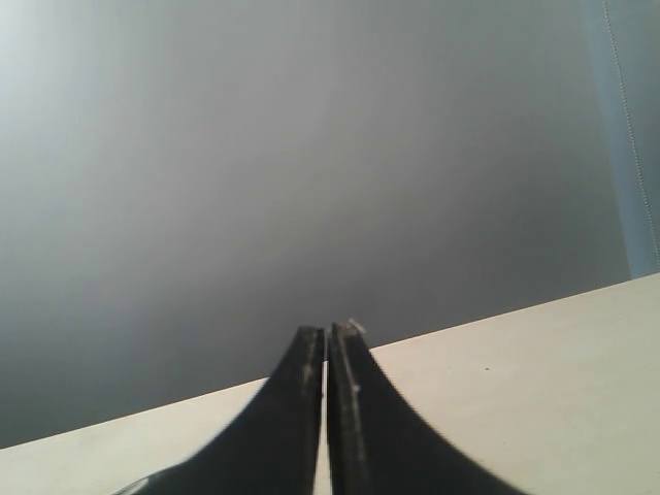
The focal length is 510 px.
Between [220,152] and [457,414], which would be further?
[220,152]

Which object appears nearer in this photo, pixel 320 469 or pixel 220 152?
pixel 320 469

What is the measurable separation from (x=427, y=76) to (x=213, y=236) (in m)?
0.45

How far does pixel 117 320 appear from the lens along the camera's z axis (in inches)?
36.60

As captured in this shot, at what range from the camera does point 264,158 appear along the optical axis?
2.825 ft

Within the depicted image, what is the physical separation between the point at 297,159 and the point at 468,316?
1.292 feet

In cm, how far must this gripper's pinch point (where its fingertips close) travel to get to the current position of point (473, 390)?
46.6

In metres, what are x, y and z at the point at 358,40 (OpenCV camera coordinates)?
(0.048, -0.302, 0.824)

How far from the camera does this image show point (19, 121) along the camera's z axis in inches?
34.31

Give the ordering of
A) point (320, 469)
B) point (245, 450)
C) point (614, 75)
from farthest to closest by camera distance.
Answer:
1. point (614, 75)
2. point (320, 469)
3. point (245, 450)

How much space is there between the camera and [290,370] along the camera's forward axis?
9.3cm

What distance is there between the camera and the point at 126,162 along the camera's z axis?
0.88 metres

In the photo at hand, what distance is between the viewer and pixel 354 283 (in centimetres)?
87.1

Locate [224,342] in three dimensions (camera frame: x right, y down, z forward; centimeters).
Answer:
(-19.1, 21.0, 93.1)

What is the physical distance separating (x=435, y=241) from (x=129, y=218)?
0.53 m

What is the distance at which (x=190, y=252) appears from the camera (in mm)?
898

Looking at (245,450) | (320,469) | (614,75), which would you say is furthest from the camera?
(614,75)

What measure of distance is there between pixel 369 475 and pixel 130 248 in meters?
0.91

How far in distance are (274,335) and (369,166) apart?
347 millimetres

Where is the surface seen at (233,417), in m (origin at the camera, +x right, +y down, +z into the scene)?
(-0.116, 0.231, 0.624)

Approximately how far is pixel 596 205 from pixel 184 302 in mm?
726

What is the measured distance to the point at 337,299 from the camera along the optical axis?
88.1 cm

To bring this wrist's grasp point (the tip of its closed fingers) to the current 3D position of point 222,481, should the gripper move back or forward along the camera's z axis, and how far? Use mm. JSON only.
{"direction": "back", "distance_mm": 60}

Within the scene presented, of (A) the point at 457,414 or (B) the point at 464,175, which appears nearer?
(A) the point at 457,414

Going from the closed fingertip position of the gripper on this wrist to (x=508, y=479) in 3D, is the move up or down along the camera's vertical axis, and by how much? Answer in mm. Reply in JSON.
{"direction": "down", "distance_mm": 169}

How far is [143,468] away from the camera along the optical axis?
578mm

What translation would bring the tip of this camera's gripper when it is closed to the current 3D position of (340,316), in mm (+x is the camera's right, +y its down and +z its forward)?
(22, 122, 766)
